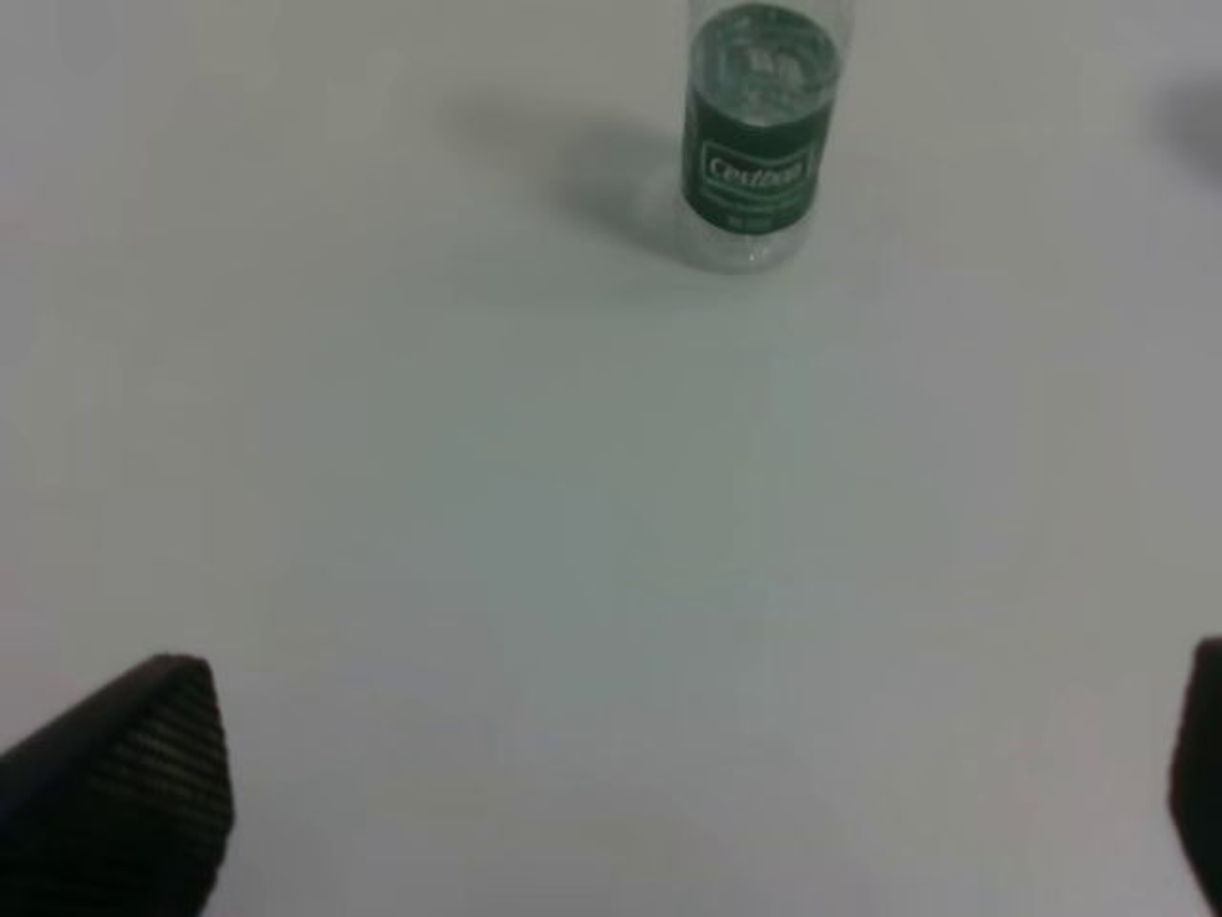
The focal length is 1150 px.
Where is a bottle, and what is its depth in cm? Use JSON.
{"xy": [766, 62], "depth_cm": 38.2}
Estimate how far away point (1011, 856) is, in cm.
34.2
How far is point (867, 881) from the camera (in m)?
0.337
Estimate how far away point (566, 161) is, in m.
0.488
